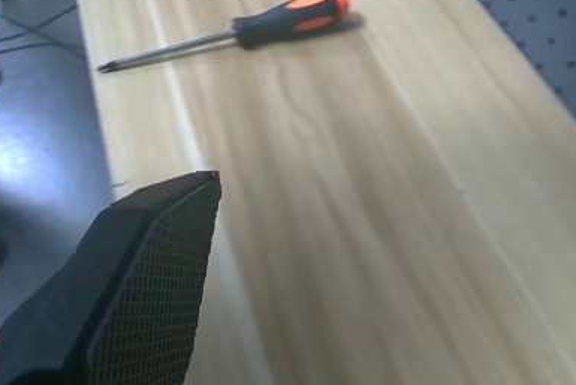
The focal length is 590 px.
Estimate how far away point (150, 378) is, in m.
0.070
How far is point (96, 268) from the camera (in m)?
0.067
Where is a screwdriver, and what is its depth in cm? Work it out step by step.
Position in the image: (311, 14)
Endpoints: (102, 64), (348, 5)
Apparent size = √((348 − 102)² + (64 − 5)²) = 253 px
Real size ≈ 18.4 cm
Depth = focal length × real size ÷ apparent size = 590 × 18.4 ÷ 253 = 42.9 cm
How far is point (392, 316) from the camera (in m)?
0.321
